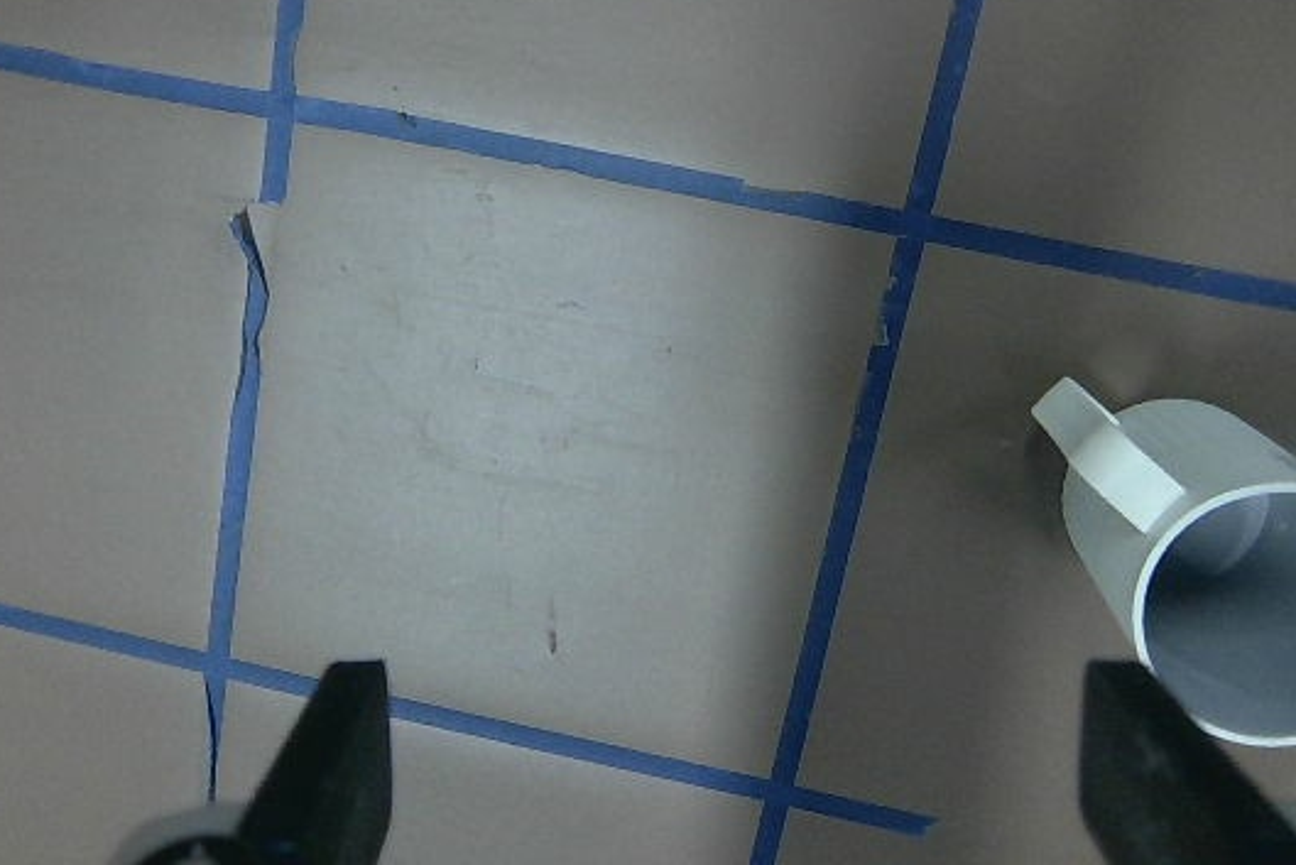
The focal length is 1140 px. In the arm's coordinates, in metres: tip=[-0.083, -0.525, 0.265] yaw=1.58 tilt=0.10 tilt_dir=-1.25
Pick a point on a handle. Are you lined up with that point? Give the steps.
Handle: at (1113, 466)
Going straight down, the gripper lands at: (744, 328)
Gap right in the picture ≈ 0.111 m
Gap up in the picture ≈ -0.028 m
Picture right, in the arm's axes = (cos(yaw), sin(yaw)) = (cos(1.58), sin(1.58)) = (-0.009, 1.000)
Picture up, in the arm's axes = (-sin(yaw), cos(yaw)) = (-1.000, -0.009)
Move = gap right × picture right + gap up × picture up = 0.111 × (-0.009, 1.000) + (-0.028) × (-1.000, -0.009) = (0.027, 0.111) m
Target = tip + move = (-0.083, -0.525) + (0.027, 0.111) = (-0.056, -0.414) m
Length of the move = √(0.027² + 0.111²) = 0.114 m
Lined up (within 0.02 m)? 0.114 ≥ 0.02, so no
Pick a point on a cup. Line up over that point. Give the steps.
Cup: at (1260, 589)
Going straight down, the gripper lands at: (744, 328)
Gap right in the picture ≈ 0.181 m
Gap up in the picture ≈ -0.091 m
Picture right, in the arm's axes = (cos(yaw), sin(yaw)) = (cos(1.58), sin(1.58)) = (-0.009, 1.000)
Picture up, in the arm's axes = (-sin(yaw), cos(yaw)) = (-1.000, -0.009)
Move = gap right × picture right + gap up × picture up = 0.181 × (-0.009, 1.000) + (-0.091) × (-1.000, -0.009) = (0.089, 0.182) m
Target = tip + move = (-0.083, -0.525) + (0.089, 0.182) = (0.006, -0.343) m
Length of the move = √(0.089² + 0.182²) = 0.203 m
Lined up already (within 0.02 m)? 0.203 ≥ 0.02, so no
